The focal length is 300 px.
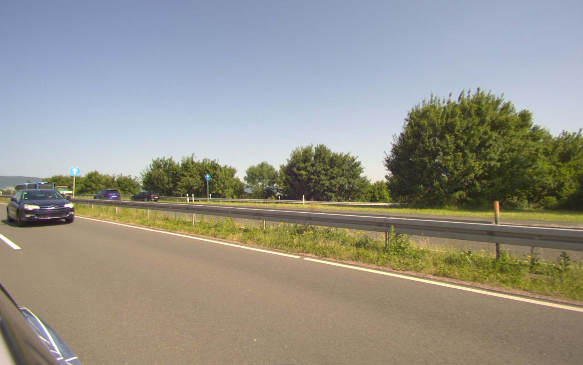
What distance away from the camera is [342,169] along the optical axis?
44.6 m

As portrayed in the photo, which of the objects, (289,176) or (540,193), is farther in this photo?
(289,176)

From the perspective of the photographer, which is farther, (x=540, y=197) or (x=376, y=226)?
(x=540, y=197)

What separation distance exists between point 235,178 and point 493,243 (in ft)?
150

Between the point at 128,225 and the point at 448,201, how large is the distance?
22.9 meters

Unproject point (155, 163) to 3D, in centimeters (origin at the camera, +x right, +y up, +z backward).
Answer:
(-2320, 308, -5321)

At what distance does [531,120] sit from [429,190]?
1100 centimetres

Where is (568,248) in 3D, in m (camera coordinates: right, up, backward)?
(4.25, -0.97, -4.57)

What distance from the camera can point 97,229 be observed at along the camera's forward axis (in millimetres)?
11078

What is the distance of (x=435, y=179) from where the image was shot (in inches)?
1041

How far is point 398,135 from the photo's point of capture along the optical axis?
105 ft

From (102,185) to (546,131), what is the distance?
242ft

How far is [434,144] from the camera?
2503 cm

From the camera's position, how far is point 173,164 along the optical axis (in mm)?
53088

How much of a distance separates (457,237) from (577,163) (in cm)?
3369

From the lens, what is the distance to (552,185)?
87.2 ft

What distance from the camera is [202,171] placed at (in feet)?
167

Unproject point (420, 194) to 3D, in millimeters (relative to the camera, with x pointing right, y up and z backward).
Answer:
(12879, -1210, -29226)

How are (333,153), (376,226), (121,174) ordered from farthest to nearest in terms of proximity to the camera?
1. (121,174)
2. (333,153)
3. (376,226)

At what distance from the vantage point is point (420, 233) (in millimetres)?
5999

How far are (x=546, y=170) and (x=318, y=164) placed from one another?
26.0 m

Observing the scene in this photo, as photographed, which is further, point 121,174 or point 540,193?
point 121,174

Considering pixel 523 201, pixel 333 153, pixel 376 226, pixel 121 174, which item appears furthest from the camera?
pixel 121 174
